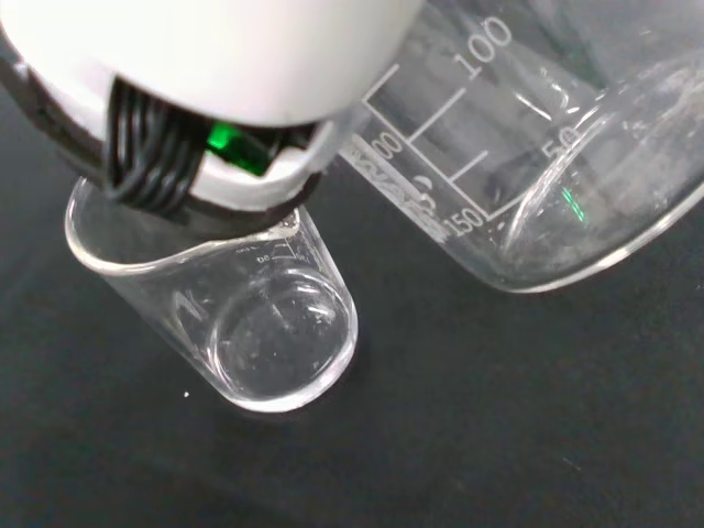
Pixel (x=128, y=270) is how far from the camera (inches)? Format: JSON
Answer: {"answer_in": 7}
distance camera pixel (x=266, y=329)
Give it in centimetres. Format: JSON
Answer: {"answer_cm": 27}
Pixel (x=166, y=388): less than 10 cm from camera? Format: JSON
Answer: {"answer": false}
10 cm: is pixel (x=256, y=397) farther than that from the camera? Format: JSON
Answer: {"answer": true}
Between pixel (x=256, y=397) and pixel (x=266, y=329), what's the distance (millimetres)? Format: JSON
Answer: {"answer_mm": 29}
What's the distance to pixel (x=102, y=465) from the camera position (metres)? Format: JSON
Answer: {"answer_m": 0.26}
